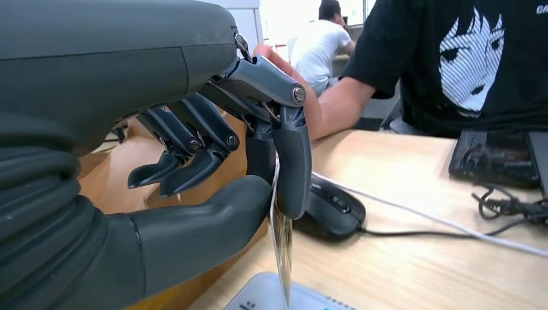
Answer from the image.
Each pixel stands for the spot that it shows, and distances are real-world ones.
Between point [346, 114] and point [371, 83], what's the distance? -> 0.097 meters
Between point [355, 108] and point [302, 62], what's the distance? -> 1.866 meters
What depth does the camera see point [302, 62] at? -> 2.295 meters
